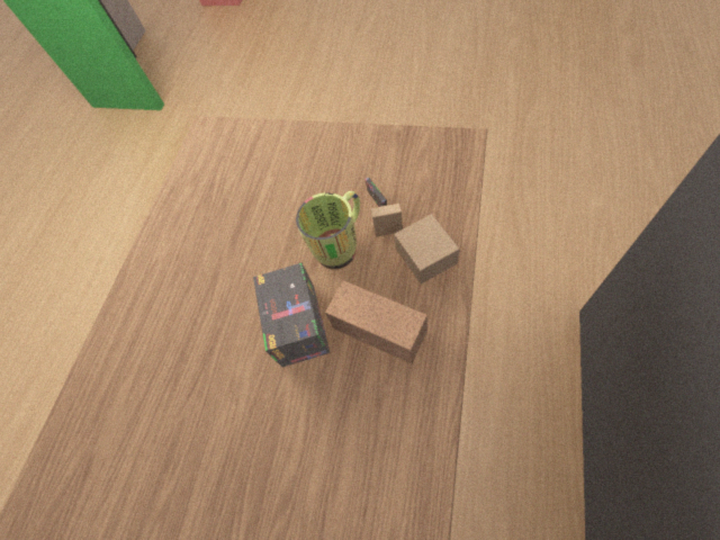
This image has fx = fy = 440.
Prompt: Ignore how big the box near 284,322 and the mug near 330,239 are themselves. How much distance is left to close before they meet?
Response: 27 mm.

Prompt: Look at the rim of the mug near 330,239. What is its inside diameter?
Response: 69 mm.

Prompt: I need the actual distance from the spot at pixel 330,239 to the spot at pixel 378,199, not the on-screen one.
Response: 145 mm.

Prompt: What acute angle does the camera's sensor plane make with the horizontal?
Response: 29°.

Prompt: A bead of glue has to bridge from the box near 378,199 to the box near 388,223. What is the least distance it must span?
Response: 24 mm.

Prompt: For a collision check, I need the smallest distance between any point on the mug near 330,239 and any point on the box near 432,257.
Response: 54 mm.

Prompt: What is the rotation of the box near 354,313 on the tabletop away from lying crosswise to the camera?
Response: 27°.

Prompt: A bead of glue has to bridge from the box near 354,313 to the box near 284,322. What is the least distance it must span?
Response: 12 mm.

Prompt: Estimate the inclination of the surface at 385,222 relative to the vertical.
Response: 0°.

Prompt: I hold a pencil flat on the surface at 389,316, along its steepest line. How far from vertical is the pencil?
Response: 90°.

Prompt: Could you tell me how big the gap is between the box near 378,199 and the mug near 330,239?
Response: 34 mm.

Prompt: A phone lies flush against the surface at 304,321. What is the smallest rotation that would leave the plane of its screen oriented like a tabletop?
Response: 0°.

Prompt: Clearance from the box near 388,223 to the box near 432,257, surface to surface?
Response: 20 mm.

